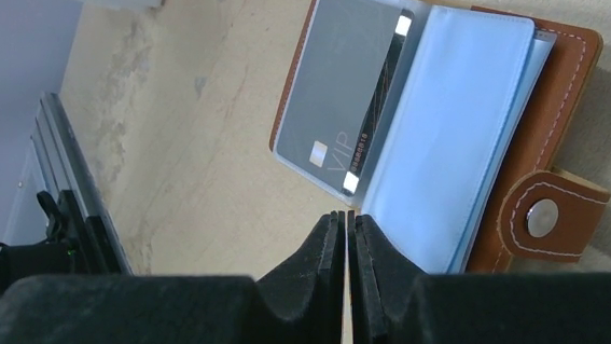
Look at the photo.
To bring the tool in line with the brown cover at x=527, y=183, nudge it right.
